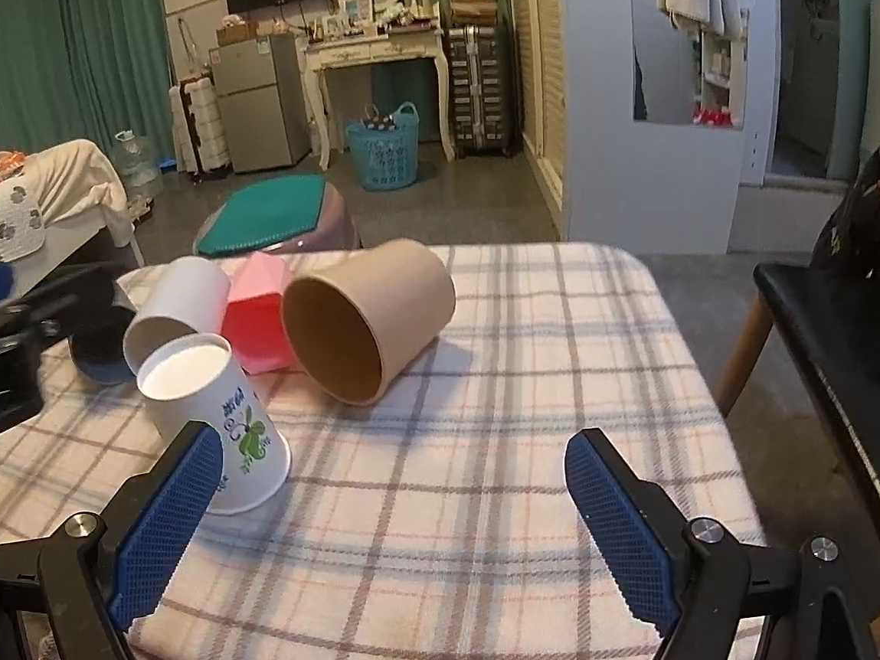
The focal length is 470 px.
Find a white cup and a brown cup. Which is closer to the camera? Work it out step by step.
White cup: pixel (194, 377), depth: about 21.0 cm
Brown cup: pixel (329, 314), depth: about 32.8 cm
Depths: 21.0 < 32.8
Answer: white cup
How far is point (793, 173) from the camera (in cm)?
121.7
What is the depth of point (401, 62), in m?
2.426
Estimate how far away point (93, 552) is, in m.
0.062
